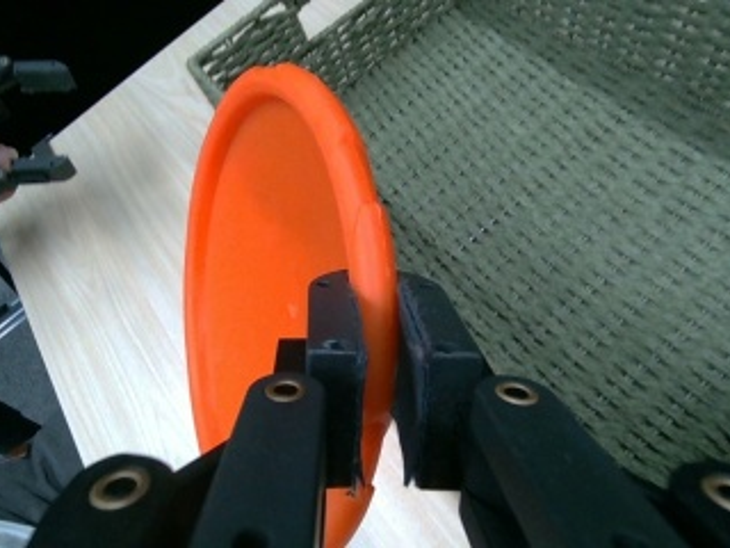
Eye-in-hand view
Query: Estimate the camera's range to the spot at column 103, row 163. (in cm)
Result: Roughly 49.6 cm from the viewpoint.
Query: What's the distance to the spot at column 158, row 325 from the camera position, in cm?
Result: It's about 39.5 cm away.
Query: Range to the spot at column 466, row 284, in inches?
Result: Looks like 13.5 in.
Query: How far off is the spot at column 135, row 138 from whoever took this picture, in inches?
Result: Around 19.7 in.
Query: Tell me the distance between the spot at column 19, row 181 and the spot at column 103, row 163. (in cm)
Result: Around 15.4 cm, point to point.
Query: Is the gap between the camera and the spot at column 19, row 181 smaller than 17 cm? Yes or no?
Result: no
